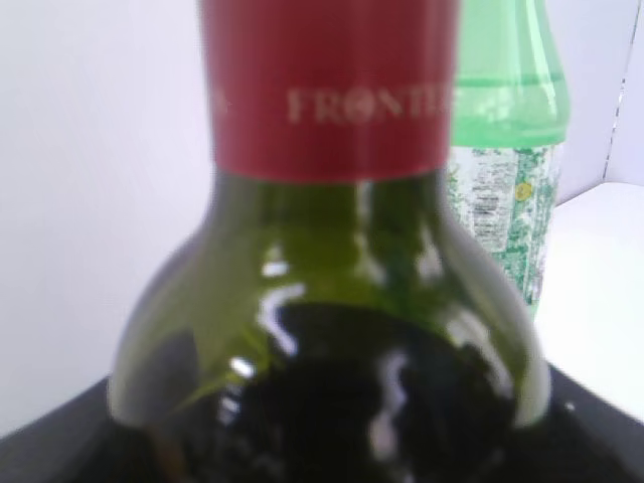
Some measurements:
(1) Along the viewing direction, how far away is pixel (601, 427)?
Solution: about 7.4 centimetres
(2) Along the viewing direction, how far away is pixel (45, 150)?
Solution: about 20.7 centimetres
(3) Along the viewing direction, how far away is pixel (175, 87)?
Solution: about 23.6 centimetres
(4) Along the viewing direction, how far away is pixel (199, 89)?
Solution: about 24.5 centimetres
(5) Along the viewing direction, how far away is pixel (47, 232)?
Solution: about 21.8 centimetres
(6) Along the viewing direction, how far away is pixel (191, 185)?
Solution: about 25.8 centimetres
